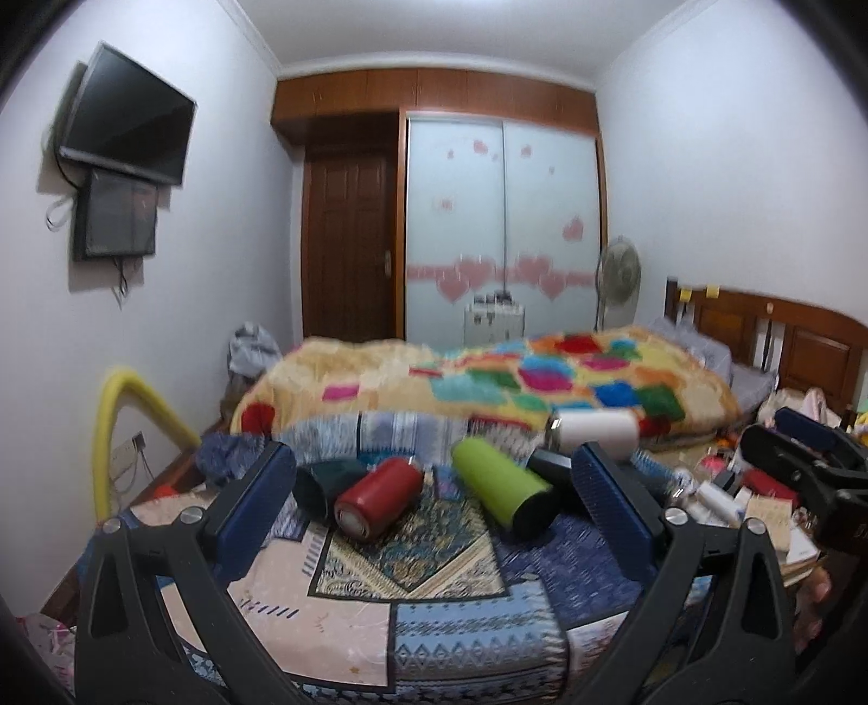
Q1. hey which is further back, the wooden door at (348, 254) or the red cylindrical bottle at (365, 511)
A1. wooden door

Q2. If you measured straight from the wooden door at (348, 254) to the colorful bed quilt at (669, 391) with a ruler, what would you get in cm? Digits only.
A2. 258.3

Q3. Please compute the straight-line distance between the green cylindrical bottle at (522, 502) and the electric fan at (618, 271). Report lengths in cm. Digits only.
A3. 186.7

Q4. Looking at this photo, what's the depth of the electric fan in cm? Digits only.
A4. 174.2

